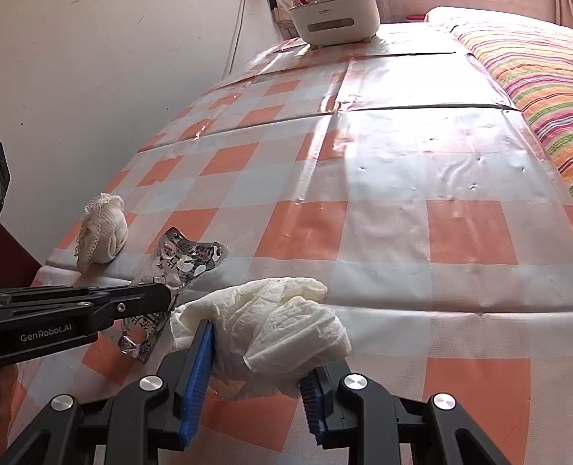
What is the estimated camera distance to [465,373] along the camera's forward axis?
0.358 ft

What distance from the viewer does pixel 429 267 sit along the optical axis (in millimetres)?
156

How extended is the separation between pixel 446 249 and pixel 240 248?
5.46 inches

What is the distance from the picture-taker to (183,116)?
21.05 inches

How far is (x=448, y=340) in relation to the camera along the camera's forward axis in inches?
4.86

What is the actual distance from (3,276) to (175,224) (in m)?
0.277

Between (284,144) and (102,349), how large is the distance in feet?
0.849

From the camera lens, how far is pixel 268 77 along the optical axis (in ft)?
1.772

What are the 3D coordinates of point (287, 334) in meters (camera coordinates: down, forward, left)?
(0.031, 0.088, -0.001)

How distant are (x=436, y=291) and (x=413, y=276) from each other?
0.017 m

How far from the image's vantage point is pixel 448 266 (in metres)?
0.152

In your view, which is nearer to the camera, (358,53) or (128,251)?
(128,251)

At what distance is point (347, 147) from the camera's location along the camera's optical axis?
0.879 feet

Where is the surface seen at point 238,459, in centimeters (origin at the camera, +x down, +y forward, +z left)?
(10.5, 10.9, 1.9)

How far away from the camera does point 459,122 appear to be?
0.249 meters

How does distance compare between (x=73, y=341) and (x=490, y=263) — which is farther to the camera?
(x=490, y=263)

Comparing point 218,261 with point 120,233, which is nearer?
point 218,261

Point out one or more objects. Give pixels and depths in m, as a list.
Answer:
- wadded white tissue (277, 329): 0.090 m
